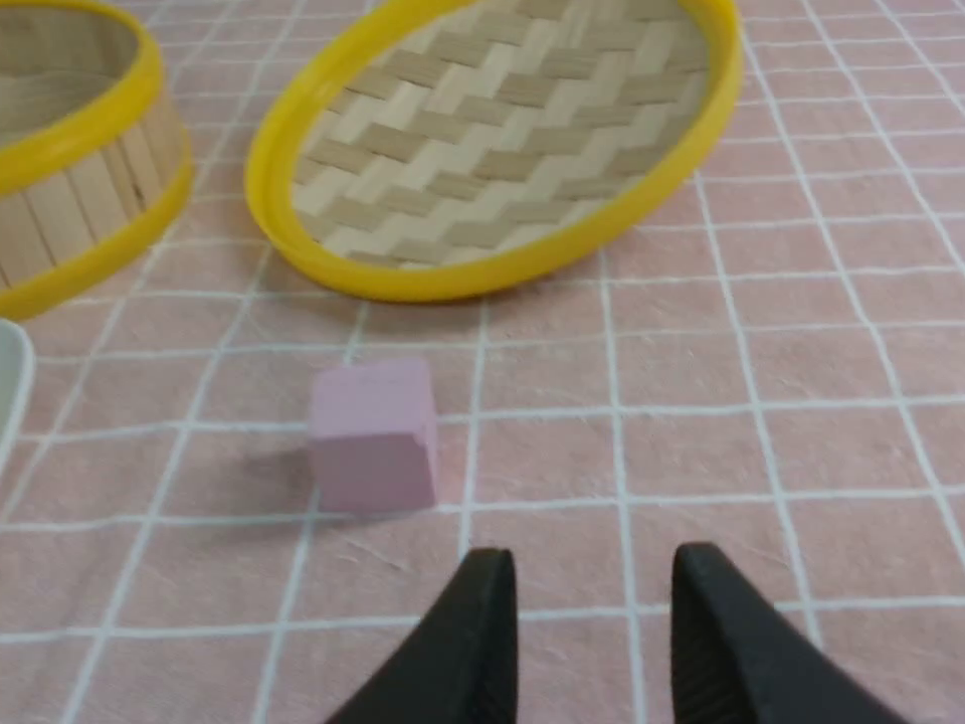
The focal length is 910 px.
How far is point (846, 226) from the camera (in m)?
0.38
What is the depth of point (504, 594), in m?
0.10
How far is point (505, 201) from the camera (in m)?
0.38
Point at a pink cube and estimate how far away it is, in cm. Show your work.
Location: (374, 434)
Opposite edges: (370, 362), (375, 511)
Apparent size = sqrt((375 - 370)**2 + (511 - 362)**2) = 149 px
Physical size ~ 4.5 cm
Depth = focal length * physical size / apparent size = 910 * 4.5 / 149 = 27.5 cm
